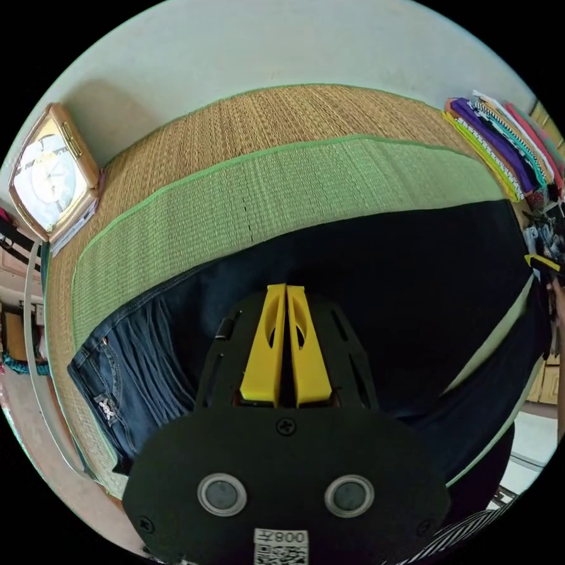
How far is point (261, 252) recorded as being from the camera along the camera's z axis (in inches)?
6.55

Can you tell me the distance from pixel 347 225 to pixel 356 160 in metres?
0.109

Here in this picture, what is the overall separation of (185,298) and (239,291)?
5.5 cm

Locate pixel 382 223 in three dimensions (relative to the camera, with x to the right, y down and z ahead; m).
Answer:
(0.107, -0.066, 0.169)

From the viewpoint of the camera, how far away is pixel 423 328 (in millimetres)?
147

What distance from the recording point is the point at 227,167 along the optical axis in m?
0.201

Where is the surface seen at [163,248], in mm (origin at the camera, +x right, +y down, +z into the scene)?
(-143, -42, 184)

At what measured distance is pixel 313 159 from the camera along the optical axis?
0.638ft

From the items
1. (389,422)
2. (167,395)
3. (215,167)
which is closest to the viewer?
(389,422)

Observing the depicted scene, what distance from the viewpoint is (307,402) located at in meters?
0.059

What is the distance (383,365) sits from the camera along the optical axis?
14.3cm

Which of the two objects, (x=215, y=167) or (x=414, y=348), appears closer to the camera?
(x=414, y=348)

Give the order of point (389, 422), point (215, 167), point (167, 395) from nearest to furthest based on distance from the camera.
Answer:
point (389, 422)
point (167, 395)
point (215, 167)

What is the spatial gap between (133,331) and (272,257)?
173mm

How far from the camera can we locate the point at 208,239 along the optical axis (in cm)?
18.2

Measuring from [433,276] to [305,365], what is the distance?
178 mm

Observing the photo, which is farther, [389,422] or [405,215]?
[405,215]

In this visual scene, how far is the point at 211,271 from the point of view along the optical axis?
159 millimetres

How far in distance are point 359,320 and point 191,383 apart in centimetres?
17.1

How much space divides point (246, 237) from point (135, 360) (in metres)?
0.187

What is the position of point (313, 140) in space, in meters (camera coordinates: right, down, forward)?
(0.042, -0.200, 0.203)

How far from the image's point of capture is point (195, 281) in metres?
0.157

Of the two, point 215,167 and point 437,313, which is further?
point 215,167
